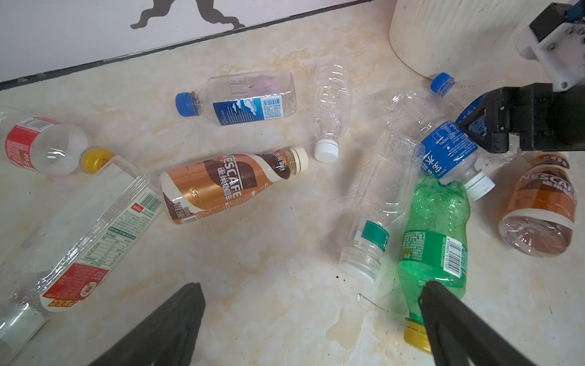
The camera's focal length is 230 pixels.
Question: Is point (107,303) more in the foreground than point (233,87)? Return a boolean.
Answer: true

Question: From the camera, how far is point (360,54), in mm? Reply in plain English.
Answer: It's roughly 410 millimeters from the lens.

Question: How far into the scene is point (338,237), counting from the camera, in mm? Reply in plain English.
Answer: It's 281 millimeters away.

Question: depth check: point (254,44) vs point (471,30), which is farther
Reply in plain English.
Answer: Point (254,44) sits farther back.

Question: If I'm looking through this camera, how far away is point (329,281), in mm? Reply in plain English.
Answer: Looks like 263 millimeters.

